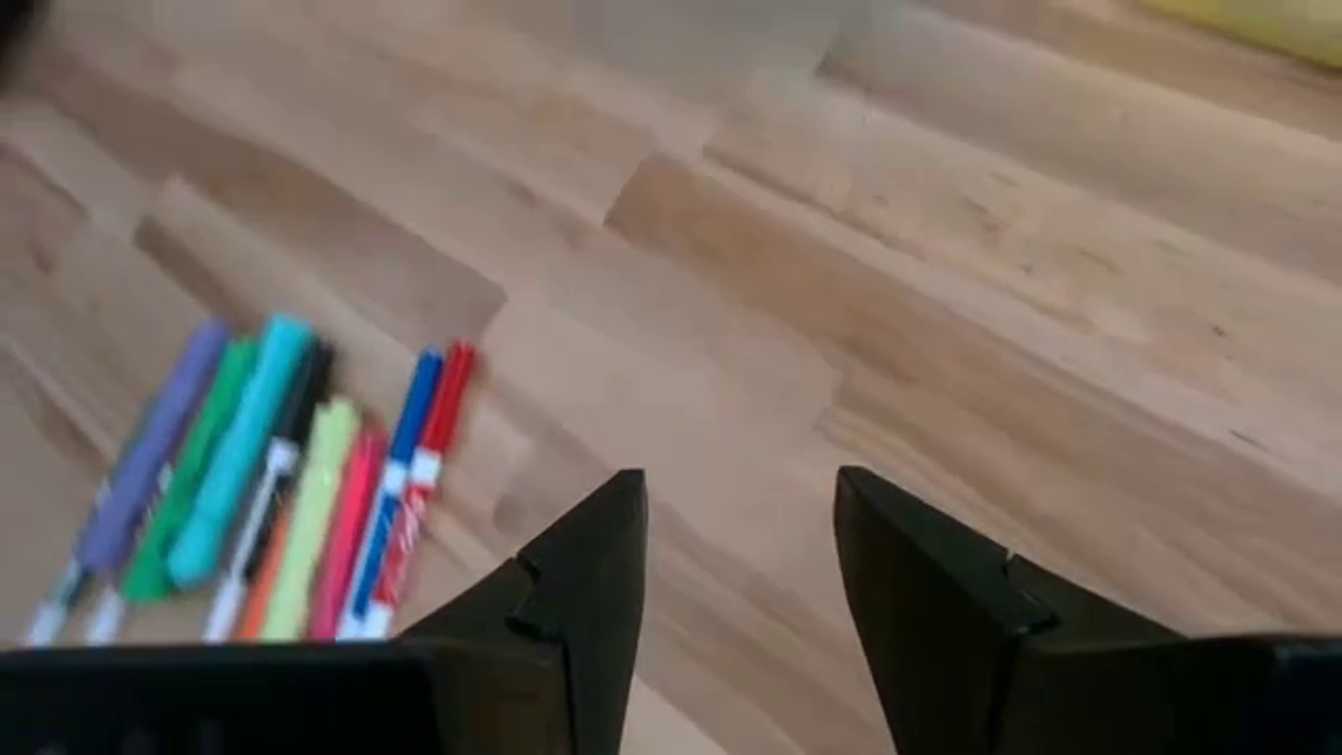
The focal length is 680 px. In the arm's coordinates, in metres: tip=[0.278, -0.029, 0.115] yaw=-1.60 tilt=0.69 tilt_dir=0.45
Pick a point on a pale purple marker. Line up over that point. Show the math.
Pale purple marker: at (110, 533)
Going straight down, the gripper lands at: (848, 521)
Offset right in the image ≈ -0.329 m
Offset up in the image ≈ -0.006 m
Image right, in the arm's axes = (cos(yaw), sin(yaw)) = (cos(-1.60), sin(-1.60)) = (-0.029, -1.000)
Image up, in the arm's axes = (-sin(yaw), cos(yaw)) = (1.000, -0.029)
Move = offset right * image right + offset up * image up = -0.329 * (-0.029, -1.000) + (-0.006) * (1.000, -0.029) = (0.004, 0.329) m
Goal = tip + move = (0.278, -0.029) + (0.004, 0.329) = (0.282, 0.300) m
Length of the move = sqrt(0.004^2 + 0.329^2) = 0.329 m
Lined up before moving (within 0.02 m)? 0.329 >= 0.02, so no
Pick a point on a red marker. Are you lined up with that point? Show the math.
Red marker: at (441, 426)
Going straight down, the gripper lands at: (848, 521)
Offset right in the image ≈ -0.158 m
Offset up in the image ≈ 0.037 m
Image right, in the arm's axes = (cos(yaw), sin(yaw)) = (cos(-1.60), sin(-1.60)) = (-0.029, -1.000)
Image up, in the arm's axes = (-sin(yaw), cos(yaw)) = (1.000, -0.029)
Move = offset right * image right + offset up * image up = -0.158 * (-0.029, -1.000) + 0.037 * (1.000, -0.029) = (0.042, 0.157) m
Goal = tip + move = (0.278, -0.029) + (0.042, 0.157) = (0.320, 0.128) m
Length of the move = sqrt(0.042^2 + 0.157^2) = 0.163 m
Lined up (within 0.02 m)? 0.163 >= 0.02, so no
